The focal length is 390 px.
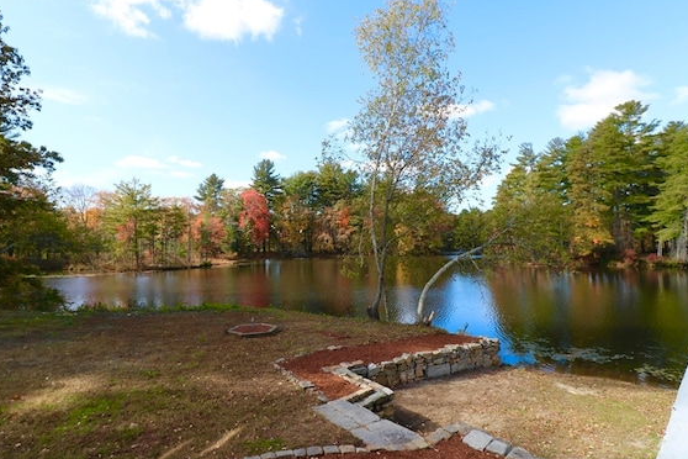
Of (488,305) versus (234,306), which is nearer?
(234,306)

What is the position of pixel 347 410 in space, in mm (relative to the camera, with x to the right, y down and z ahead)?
(32, 2221, 4687)

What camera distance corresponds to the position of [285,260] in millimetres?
44304

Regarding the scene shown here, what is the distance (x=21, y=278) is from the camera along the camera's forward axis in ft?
44.3

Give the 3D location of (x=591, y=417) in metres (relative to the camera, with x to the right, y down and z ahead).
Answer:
(3.71, 2.83, 5.88)

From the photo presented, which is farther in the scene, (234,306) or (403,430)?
(234,306)

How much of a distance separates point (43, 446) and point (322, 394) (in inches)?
123

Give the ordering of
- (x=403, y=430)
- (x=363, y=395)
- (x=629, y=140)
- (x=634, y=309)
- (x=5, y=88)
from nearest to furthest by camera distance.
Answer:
(x=403, y=430) < (x=363, y=395) < (x=5, y=88) < (x=634, y=309) < (x=629, y=140)

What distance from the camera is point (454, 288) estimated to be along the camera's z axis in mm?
21441

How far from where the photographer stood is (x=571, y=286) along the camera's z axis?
21.5m

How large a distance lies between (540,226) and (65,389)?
11.1 metres

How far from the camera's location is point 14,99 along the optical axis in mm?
11054

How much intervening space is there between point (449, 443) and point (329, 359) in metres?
3.18

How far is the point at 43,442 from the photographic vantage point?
3.72m

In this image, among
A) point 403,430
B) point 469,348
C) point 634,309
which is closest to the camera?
point 403,430

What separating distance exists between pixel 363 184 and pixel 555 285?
15.2 metres

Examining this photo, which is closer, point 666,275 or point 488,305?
point 488,305

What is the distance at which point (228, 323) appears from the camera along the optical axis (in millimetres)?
9640

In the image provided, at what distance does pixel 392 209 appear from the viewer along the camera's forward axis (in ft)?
40.0

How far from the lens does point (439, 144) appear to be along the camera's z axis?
11235 mm

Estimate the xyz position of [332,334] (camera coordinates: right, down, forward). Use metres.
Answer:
(-0.28, 2.43, 8.82)

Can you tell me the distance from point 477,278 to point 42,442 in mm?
22083

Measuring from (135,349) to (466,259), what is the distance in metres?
8.84
